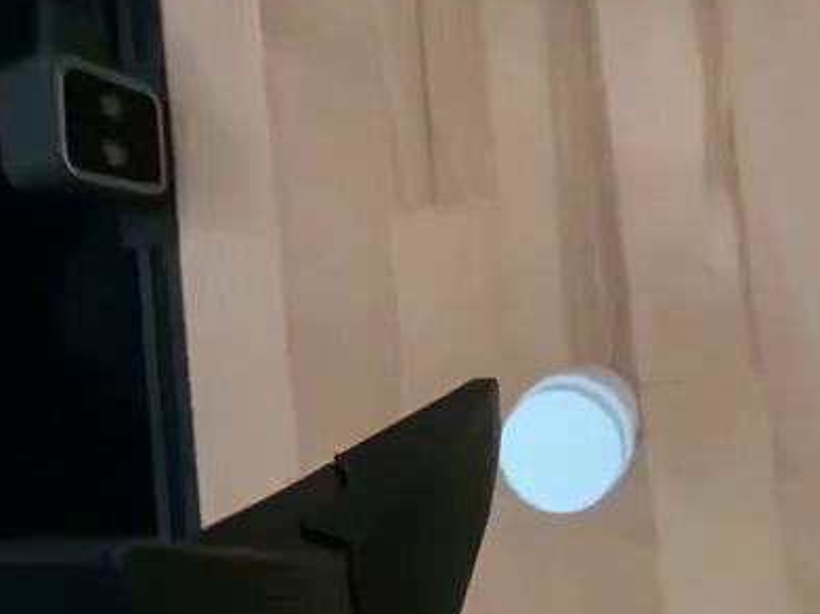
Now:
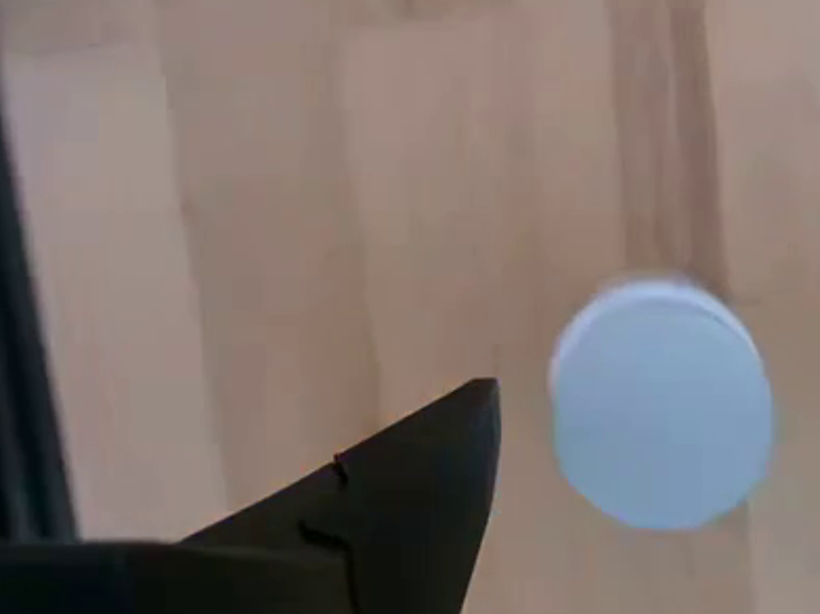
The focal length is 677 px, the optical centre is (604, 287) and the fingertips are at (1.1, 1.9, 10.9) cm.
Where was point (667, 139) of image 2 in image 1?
[596, 287]
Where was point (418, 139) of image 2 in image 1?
[435, 286]
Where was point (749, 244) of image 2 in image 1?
[650, 353]
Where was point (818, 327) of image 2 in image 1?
[698, 405]
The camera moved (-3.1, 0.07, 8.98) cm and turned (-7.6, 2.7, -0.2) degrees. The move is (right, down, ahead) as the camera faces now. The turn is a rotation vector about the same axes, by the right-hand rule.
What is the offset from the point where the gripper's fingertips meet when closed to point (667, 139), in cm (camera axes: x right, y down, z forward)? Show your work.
Match in image 1: (596, 287)
Lens distortion: small
With the camera's turn undone = (596, 287) rotated by (7.6, -2.7, 0.2) degrees = (564, 196)
Parallax in x = 564 - 667 = -103 px
Pixels from centre = 564 - 604 = -40 px
Depth = (focal length × move right - pixels from centre × move ahead) / parallax = (677 × (-3.1) - (-40) × 8.98) / (-103) = (-2098.7 - (-359.2)) / (-103) = -1739.5 / (-103) = 16.9 cm
Right of the camera = (x - centre x) × depth / focal length = (667 - 604) × 16.9 / 677 = 1.6 cm
Down from the camera = (y - centre y) × depth / focal length = (139 - 287) × 16.9 / 677 = -3.7 cm
Offset = (right, down, depth) - fingertips = (1.6, -3.7, 16.9) - (1.1, 1.9, 10.9) = (0.5, -5.6, 6.0) cm
Would the fingertips close on that exact spot? no
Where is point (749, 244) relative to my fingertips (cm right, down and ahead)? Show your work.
Match in image 1: (650, 353)
Lens distortion: small
With the camera's turn undone = (650, 353) rotated by (7.6, -2.7, 0.2) degrees = (618, 263)
Parallax in x = 618 - 749 = -131 px
Pixels from centre = 618 - 604 = 14 px
Depth = (focal length × move right - pixels from centre × move ahead) / parallax = (677 × (-3.1) - 14 × 8.98) / (-131) = (-2098.7 - 125.72) / (-131) = -2224.42 / (-131) = 17.0 cm
Right of the camera = (x - centre x) × depth / focal length = (749 - 604) × 17.0 / 677 = 3.6 cm
Down from the camera = (y - centre y) × depth / focal length = (244 - 287) × 17.0 / 677 = -1.1 cm
Offset = (right, down, depth) - fingertips = (3.6, -1.1, 17.0) - (1.1, 1.9, 10.9) = (2.5, -3.0, 6.1) cm
Would the fingertips close on that exact spot? no
